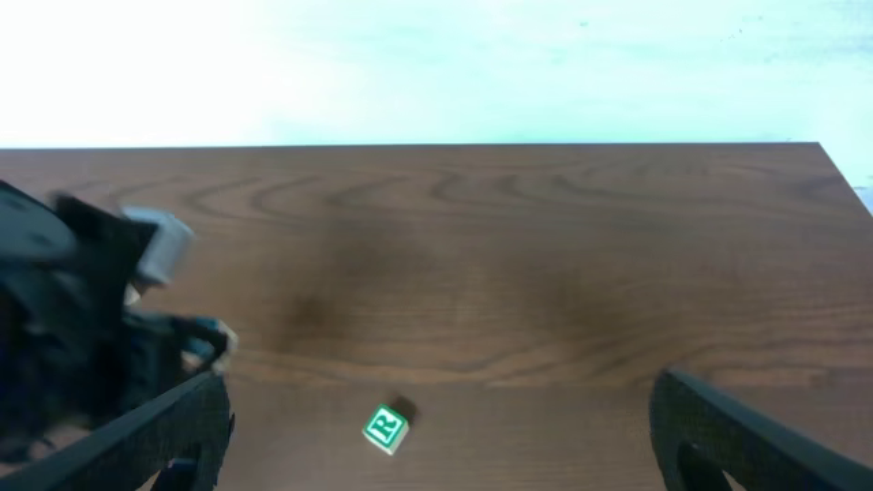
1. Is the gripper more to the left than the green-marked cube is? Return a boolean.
False
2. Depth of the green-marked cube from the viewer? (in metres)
Close to 0.396 m.
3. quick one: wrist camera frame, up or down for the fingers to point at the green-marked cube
Head down to aim at the green-marked cube.
